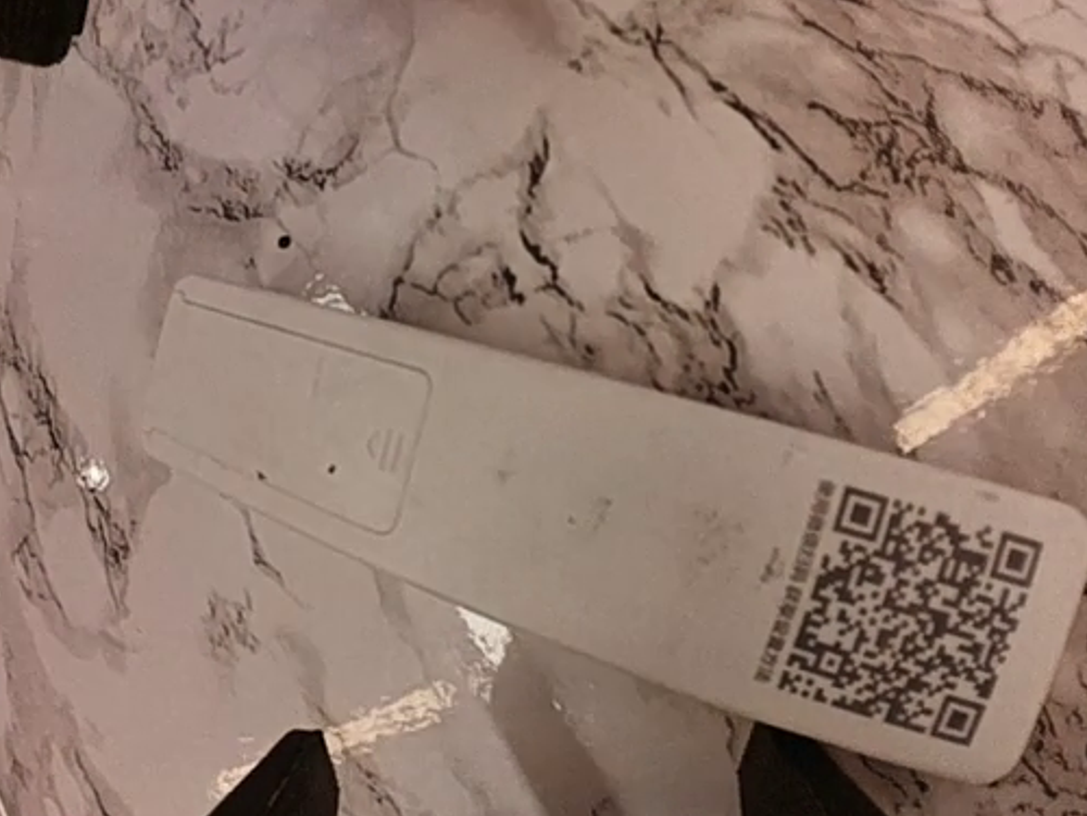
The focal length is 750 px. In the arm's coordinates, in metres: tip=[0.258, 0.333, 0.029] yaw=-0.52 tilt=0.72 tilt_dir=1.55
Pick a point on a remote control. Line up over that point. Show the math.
Remote control: at (872, 603)
Spot straight below the gripper: (582, 727)
Offset right in the image ~ 0.043 m
Offset up in the image ~ 0.023 m
Image right, in the arm's axes = (cos(yaw), sin(yaw)) = (cos(-0.52), sin(-0.52)) = (0.868, -0.497)
Image up, in the arm's axes = (-sin(yaw), cos(yaw)) = (0.497, 0.868)
Move = offset right * image right + offset up * image up = 0.043 * (0.868, -0.497) + 0.023 * (0.497, 0.868) = (0.049, -0.001) m
Target = tip + move = (0.258, 0.333) + (0.049, -0.001) = (0.307, 0.332) m
Distance to move = sqrt(0.049**2 + (-0.001)**2) = 0.049 m
Lined up before moving (within 0.02 m)? 0.049 >= 0.02, so no
